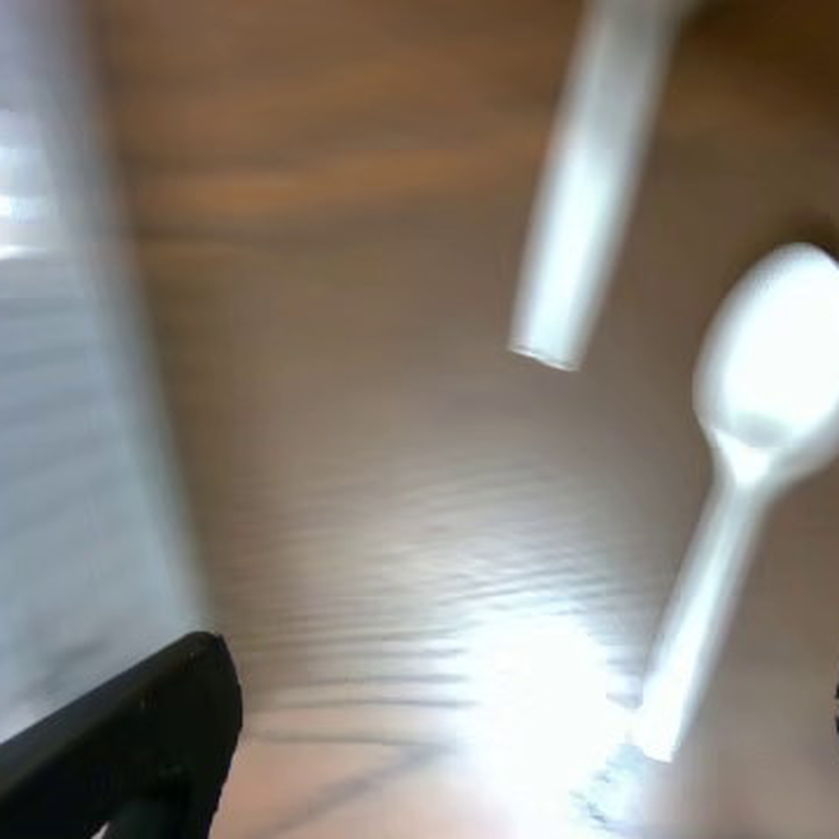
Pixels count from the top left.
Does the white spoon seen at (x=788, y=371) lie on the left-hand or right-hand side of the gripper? right
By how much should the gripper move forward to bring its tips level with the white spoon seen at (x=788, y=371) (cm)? 13.6
